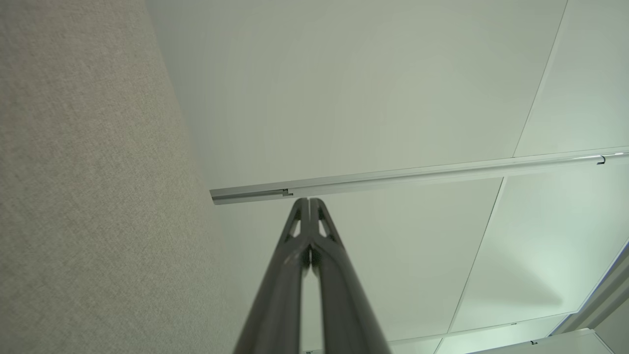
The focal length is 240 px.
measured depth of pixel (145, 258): 225 millimeters
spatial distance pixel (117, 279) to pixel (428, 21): 615 millimeters
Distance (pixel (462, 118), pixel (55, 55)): 654 millimeters
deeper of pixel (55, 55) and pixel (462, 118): Pixel (462, 118)
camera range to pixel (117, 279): 190 millimeters
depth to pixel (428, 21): 473 millimeters
